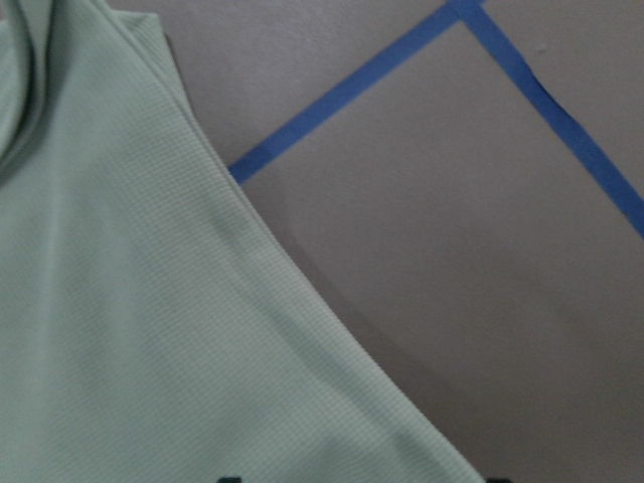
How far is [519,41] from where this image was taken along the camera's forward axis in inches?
7.86

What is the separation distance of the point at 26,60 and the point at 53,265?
9.3 cm

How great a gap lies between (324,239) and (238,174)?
4.8cm

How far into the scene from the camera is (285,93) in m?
0.209

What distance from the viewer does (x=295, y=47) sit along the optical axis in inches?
8.28

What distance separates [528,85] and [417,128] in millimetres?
50

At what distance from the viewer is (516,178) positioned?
195mm

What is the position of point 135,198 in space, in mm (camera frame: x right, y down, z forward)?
(-78, -17, 192)

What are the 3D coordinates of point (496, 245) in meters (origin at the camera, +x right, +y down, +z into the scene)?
(0.072, 0.002, 0.194)

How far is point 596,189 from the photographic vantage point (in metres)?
0.192

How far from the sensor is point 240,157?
0.683 feet

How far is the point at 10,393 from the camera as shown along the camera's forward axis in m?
0.203

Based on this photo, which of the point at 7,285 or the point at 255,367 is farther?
the point at 7,285

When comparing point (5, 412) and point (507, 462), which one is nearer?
point (507, 462)

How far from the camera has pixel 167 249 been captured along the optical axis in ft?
0.625

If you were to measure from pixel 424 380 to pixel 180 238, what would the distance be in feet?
0.381

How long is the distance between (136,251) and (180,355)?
0.153 feet

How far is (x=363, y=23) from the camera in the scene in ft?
0.682

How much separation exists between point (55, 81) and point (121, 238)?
81mm

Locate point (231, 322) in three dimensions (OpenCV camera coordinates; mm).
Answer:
(-37, 33, 188)
